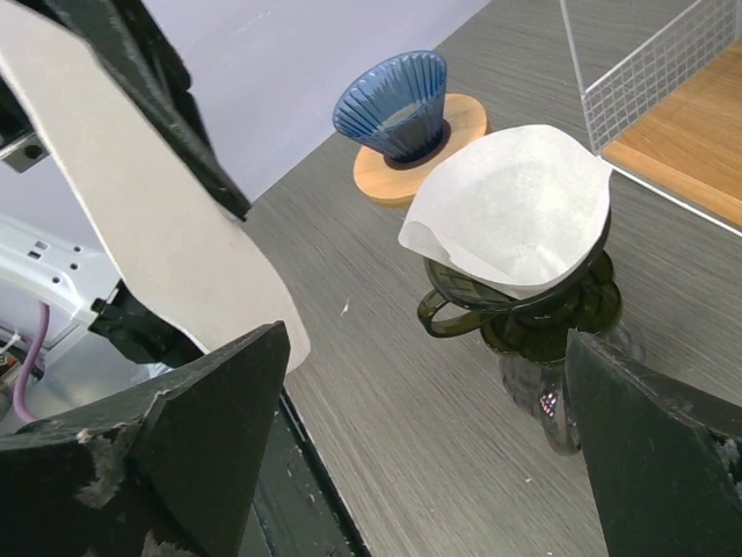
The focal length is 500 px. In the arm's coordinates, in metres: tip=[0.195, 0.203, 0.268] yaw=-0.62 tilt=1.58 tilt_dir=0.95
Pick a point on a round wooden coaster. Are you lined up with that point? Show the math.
Round wooden coaster: at (388, 182)
Where the gripper would land, going straight down: (587, 533)
Error right in the image ≈ -0.082 m
Error up in the image ≈ 0.227 m
Image right, in the arm's axes = (cos(yaw), sin(yaw)) = (cos(-0.62), sin(-0.62)) = (0.814, -0.581)
Image up, in the arm's axes = (-sin(yaw), cos(yaw)) = (0.581, 0.814)
Move = error right · image right + error up · image up = -0.082 · (0.814, -0.581) + 0.227 · (0.581, 0.814) = (0.065, 0.232) m
Goal = tip + move = (0.195, 0.203) + (0.065, 0.232) = (0.260, 0.435) m
Length of the move = √(0.065² + 0.232²) = 0.241 m
Lined up (within 0.02 m)? 0.241 ≥ 0.02, so no
